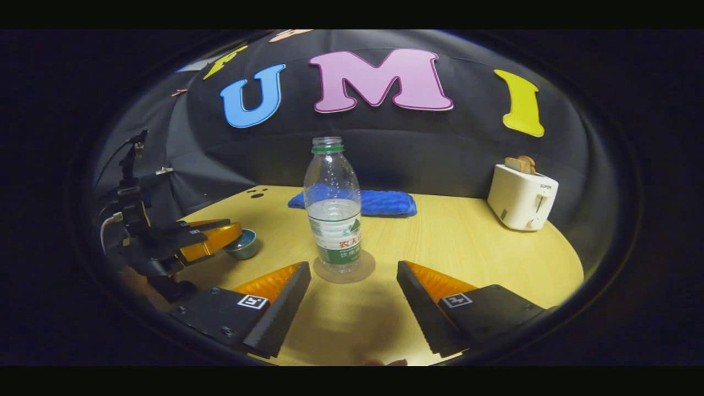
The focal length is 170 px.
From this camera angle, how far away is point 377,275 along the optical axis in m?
0.221

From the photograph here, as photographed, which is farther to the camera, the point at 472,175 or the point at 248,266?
the point at 472,175

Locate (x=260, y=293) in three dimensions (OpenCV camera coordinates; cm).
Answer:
(-5.9, 6.0, 8.0)

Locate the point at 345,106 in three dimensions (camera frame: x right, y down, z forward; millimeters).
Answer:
(-21, -342, 386)

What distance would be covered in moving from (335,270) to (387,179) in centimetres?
39.7

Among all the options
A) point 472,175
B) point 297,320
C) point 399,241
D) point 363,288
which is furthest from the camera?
point 472,175

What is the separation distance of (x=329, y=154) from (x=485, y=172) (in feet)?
1.764

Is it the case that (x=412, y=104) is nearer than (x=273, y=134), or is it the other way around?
(x=412, y=104)

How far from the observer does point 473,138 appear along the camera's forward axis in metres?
0.343

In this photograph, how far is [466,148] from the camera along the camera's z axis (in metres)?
0.376

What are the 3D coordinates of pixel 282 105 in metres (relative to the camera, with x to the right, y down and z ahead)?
(-0.239, -0.412, 0.412)

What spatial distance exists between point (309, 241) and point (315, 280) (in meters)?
0.117

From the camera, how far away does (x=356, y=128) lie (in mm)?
435

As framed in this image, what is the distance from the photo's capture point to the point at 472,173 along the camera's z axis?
1.389ft

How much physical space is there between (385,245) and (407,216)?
133mm

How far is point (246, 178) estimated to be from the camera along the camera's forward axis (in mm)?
636

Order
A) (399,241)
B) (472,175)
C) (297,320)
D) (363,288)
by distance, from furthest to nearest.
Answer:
(472,175) > (399,241) > (363,288) > (297,320)

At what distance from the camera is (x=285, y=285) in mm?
99

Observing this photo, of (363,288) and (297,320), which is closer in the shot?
(297,320)

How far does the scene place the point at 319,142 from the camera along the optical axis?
0.504ft

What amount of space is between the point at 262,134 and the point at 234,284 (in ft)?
1.950

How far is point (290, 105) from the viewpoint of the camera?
41.1 cm

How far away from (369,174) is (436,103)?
0.350 m
